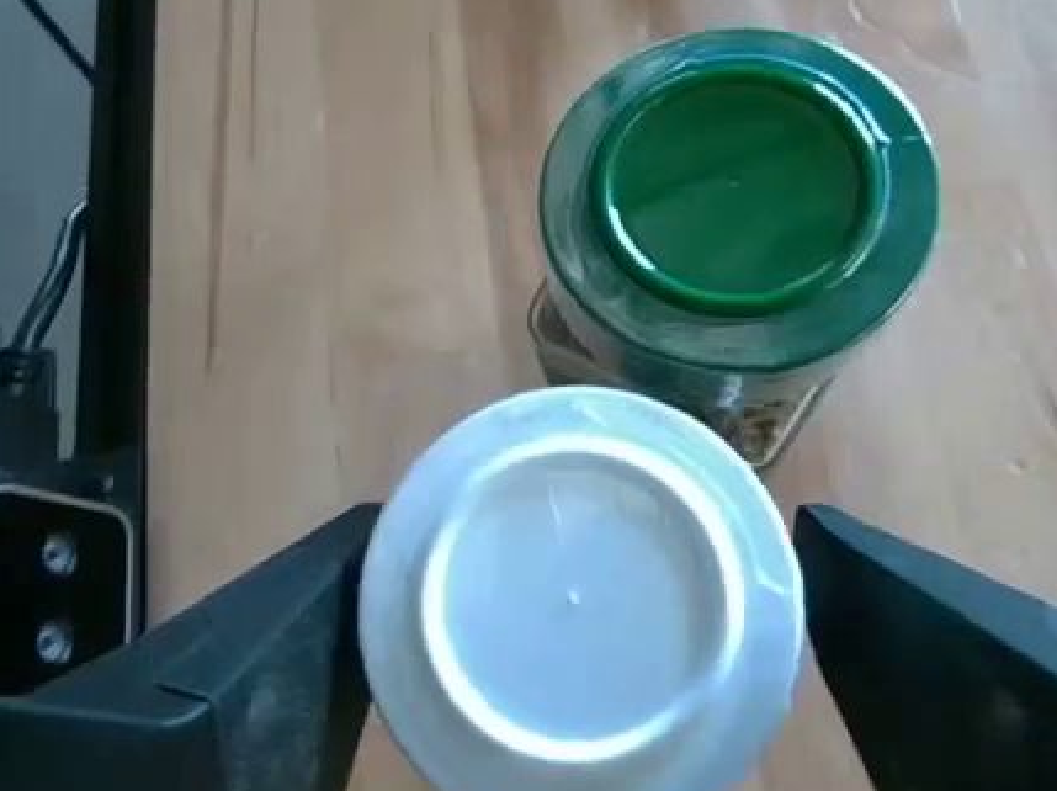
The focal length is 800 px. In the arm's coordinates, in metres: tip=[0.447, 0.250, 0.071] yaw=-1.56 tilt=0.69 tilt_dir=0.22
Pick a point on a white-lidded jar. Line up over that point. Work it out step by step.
White-lidded jar: pixel (577, 600)
Spot straight below the gripper: (600, 536)
Gap right in the picture ~ 0.000 m
Gap up in the picture ~ -0.011 m
Picture right, in the arm's axes = (cos(yaw), sin(yaw)) = (cos(-1.56), sin(-1.56)) = (0.011, -1.000)
Picture up, in the arm's axes = (-sin(yaw), cos(yaw)) = (1.000, 0.011)
Move = gap right * picture right + gap up * picture up = 0.000 * (0.011, -1.000) + (-0.011) * (1.000, 0.011) = (-0.011, 0.000) m
Target = tip + move = (0.447, 0.250) + (-0.011, 0.000) = (0.436, 0.250) m
Length of the move = sqrt((-0.011)**2 + 0.000**2) = 0.011 m
Lined up before the move (within 0.02 m)? 0.011 < 0.02, so yes
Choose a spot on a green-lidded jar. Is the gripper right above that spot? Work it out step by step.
Green-lidded jar: pixel (740, 188)
Spot straight below the gripper: (600, 536)
Gap right in the picture ~ 0.019 m
Gap up in the picture ~ 0.035 m
Picture right, in the arm's axes = (cos(yaw), sin(yaw)) = (cos(-1.56), sin(-1.56)) = (0.011, -1.000)
Picture up, in the arm's axes = (-sin(yaw), cos(yaw)) = (1.000, 0.011)
Move = gap right * picture right + gap up * picture up = 0.019 * (0.011, -1.000) + 0.035 * (1.000, 0.011) = (0.035, -0.019) m
Target = tip + move = (0.447, 0.250) + (0.035, -0.019) = (0.482, 0.231) m
Length of the move = sqrt(0.035**2 + (-0.019)**2) = 0.040 m
Lined up (within 0.02 m)? 0.040 >= 0.02, so no
